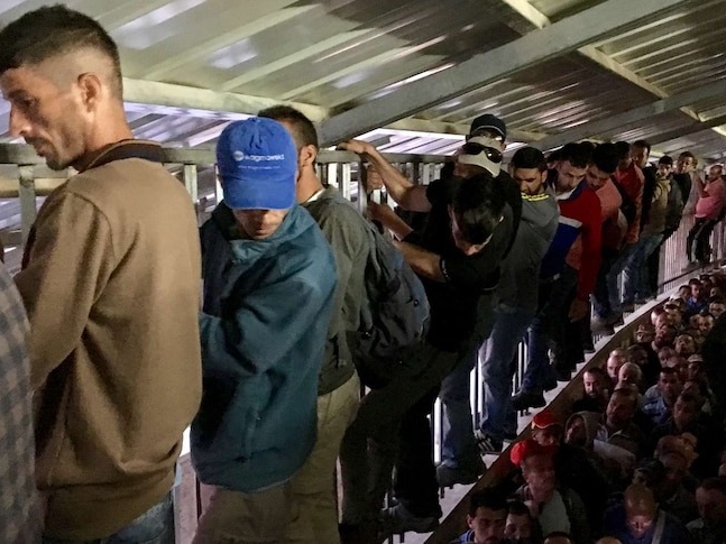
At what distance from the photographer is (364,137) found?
358cm

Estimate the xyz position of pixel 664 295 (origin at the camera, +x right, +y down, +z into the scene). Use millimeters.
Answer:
(3228, 253, 7909)

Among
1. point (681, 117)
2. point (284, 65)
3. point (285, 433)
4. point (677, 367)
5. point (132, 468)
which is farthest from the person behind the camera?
point (681, 117)

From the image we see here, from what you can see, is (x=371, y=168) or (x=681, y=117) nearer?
(x=371, y=168)

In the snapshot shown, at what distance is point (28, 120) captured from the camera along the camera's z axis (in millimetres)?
1300

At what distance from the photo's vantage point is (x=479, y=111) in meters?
4.06

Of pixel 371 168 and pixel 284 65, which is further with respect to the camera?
pixel 371 168

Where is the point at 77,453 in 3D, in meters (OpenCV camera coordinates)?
(-0.45, 0.29, 1.22)

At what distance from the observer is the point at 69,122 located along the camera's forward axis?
1297mm

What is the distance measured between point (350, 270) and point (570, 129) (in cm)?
378

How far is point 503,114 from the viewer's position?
4.36m

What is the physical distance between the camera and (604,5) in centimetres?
257

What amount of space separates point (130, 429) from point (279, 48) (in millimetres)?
1376

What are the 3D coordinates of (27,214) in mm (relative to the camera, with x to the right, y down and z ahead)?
(-741, -127, 1724)

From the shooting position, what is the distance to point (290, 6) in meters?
2.03

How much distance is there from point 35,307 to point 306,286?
62 centimetres

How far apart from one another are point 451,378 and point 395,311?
1085 mm

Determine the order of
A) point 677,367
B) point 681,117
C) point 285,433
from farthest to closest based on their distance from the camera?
point 681,117 > point 677,367 > point 285,433

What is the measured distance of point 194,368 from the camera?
52.6 inches

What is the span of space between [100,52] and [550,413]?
10.3 feet

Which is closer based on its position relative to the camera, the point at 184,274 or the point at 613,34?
the point at 184,274

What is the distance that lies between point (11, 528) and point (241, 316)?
689 millimetres

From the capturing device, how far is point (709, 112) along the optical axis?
8.75 metres
